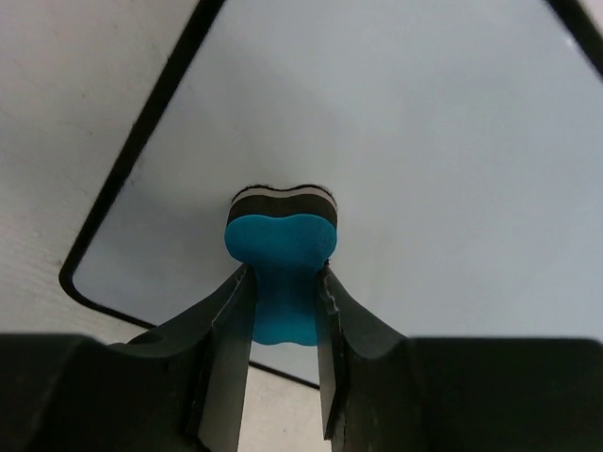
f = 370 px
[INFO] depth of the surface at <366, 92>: 112 millimetres
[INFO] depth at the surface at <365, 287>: 173 millimetres
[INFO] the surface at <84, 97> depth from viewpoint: 182 millimetres
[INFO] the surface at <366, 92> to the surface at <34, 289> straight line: 190 millimetres
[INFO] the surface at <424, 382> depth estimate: 33 millimetres
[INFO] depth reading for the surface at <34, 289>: 189 millimetres
